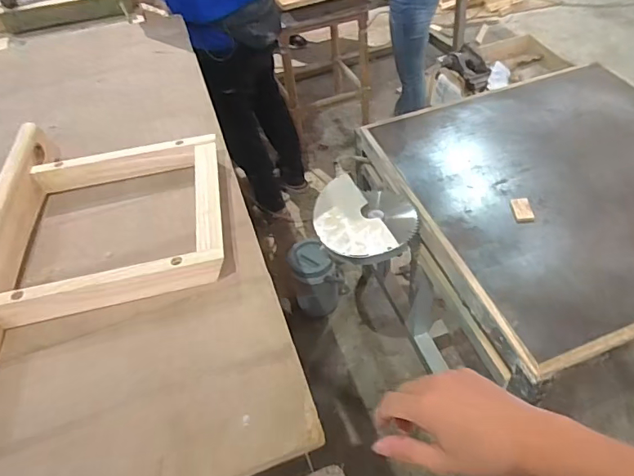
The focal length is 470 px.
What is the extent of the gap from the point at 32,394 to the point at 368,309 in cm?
137.1

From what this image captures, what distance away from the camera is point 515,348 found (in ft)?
2.76

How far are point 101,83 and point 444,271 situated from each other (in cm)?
87.6

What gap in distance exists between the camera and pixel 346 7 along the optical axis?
7.011ft

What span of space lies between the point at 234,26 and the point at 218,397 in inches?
48.15

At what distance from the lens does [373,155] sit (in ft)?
4.32

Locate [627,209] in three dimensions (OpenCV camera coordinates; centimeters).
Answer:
(71.8, -6.5, 101.8)

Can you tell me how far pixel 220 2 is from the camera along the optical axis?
1.48m

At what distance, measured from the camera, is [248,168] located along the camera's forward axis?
192.5 cm

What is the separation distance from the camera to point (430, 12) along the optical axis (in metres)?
1.96

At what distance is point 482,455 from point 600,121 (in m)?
1.30

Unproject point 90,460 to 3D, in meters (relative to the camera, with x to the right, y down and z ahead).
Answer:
(-0.234, 0.231, 0.511)

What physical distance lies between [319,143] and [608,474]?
2463 millimetres

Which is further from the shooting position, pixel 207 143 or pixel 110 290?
pixel 207 143

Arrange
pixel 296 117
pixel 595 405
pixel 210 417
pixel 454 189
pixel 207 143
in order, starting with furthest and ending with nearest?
1. pixel 296 117
2. pixel 595 405
3. pixel 454 189
4. pixel 207 143
5. pixel 210 417

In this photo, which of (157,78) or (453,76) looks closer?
(157,78)

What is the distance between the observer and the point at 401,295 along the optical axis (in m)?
1.63

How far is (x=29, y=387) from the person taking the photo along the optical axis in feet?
1.93

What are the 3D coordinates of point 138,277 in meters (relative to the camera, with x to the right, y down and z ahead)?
(-0.232, 0.052, 0.640)

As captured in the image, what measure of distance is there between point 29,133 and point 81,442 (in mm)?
583

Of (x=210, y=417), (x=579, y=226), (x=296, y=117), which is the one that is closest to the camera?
(x=210, y=417)

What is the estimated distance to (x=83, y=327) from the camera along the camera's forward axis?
642 millimetres

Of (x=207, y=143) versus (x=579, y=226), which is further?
(x=579, y=226)
